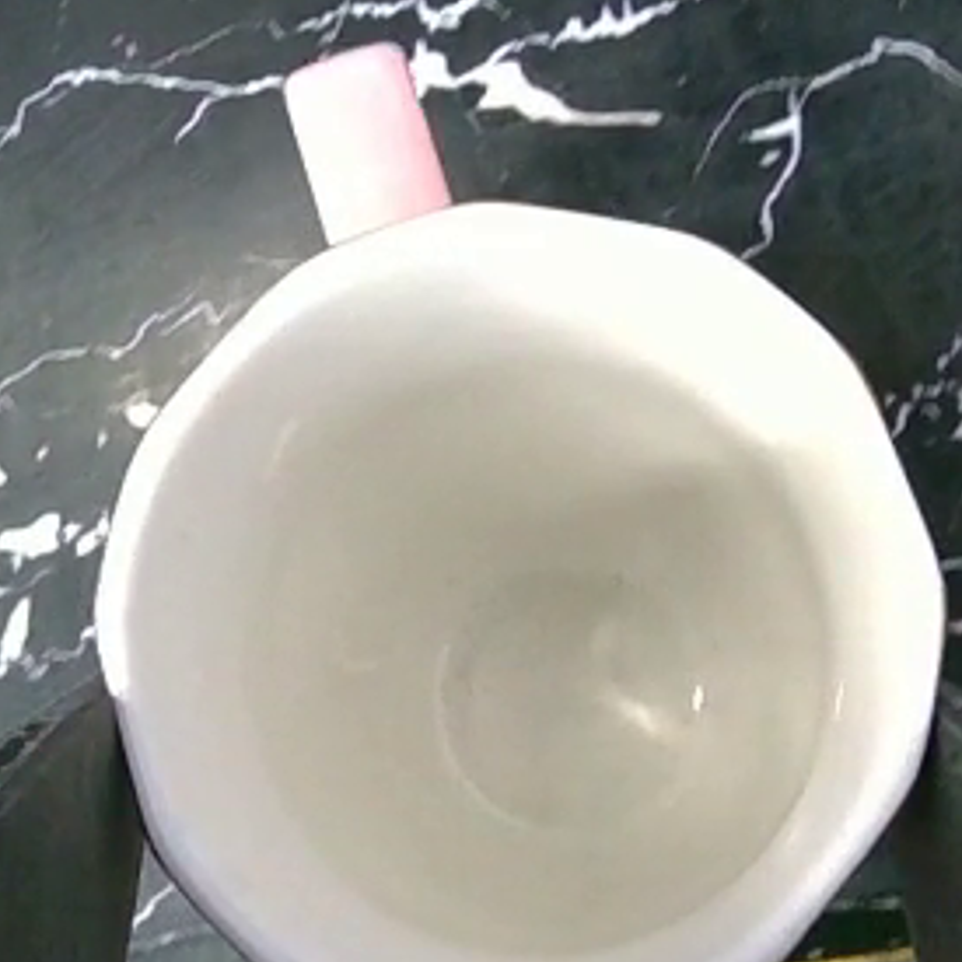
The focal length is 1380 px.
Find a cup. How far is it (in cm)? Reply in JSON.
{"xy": [515, 613], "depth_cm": 16.9}
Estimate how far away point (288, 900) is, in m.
0.133
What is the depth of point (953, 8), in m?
0.232
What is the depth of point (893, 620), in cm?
12.8
